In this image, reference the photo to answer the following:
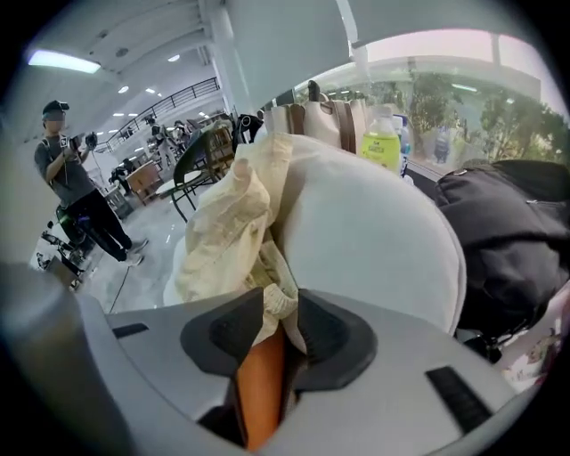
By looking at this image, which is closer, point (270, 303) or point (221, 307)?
point (221, 307)

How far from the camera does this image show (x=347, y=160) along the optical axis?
0.449 feet

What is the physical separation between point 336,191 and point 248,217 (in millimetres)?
100

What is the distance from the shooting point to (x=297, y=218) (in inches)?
6.19

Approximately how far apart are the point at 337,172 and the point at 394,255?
0.099 m

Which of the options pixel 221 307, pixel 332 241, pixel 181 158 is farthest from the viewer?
pixel 181 158

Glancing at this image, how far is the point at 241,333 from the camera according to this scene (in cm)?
7.1

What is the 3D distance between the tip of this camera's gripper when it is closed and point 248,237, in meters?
0.070

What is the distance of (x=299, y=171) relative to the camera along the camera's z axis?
0.182 metres

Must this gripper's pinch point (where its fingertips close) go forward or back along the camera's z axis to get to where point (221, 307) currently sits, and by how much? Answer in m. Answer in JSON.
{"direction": "back", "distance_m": 0.038}

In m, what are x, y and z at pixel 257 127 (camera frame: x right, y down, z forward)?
(-0.189, -0.748, 0.911)

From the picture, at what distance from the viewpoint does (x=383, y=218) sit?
3.50 inches

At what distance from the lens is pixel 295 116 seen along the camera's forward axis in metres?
0.350

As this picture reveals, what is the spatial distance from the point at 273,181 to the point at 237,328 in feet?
0.553

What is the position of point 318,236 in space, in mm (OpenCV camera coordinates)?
(35, 12, 128)

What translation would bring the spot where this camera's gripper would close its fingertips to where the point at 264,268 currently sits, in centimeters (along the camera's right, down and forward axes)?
(-1.4, 0.2, 5.3)

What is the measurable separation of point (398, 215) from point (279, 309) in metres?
0.134

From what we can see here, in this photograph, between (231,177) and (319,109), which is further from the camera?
(319,109)

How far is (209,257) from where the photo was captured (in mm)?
152

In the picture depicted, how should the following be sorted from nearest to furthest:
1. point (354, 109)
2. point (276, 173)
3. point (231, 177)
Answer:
point (231, 177)
point (276, 173)
point (354, 109)

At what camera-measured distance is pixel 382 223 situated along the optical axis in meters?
0.089

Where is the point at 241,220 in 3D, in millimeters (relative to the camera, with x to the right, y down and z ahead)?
(-47, -4, 154)

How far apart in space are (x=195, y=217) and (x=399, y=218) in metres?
0.213

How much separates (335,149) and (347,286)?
0.576ft

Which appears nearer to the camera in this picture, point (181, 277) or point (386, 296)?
point (386, 296)

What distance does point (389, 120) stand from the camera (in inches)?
5.94

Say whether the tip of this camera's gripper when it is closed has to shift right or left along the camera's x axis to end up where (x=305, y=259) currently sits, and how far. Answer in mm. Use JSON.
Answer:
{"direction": "right", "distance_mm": 31}
